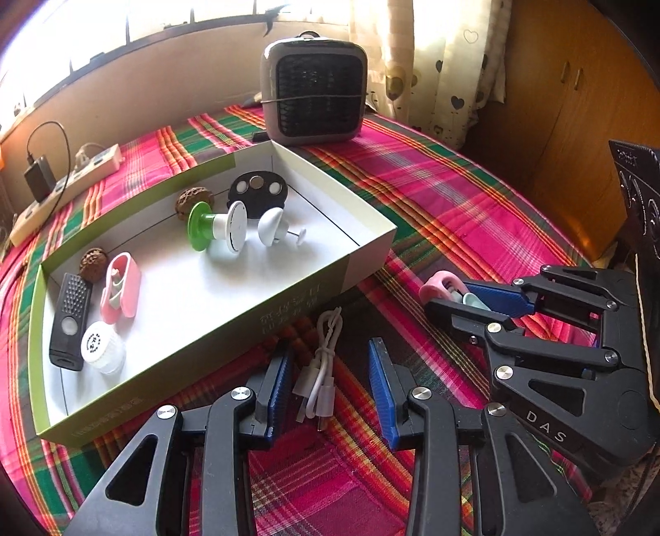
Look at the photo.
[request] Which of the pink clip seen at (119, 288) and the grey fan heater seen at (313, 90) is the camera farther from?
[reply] grey fan heater
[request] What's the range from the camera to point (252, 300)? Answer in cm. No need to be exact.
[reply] 14
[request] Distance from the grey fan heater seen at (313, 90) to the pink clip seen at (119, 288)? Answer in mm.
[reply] 251
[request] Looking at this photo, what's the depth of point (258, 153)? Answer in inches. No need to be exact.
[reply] 8
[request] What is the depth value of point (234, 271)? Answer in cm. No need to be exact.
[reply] 15
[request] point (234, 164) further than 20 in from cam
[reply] No.
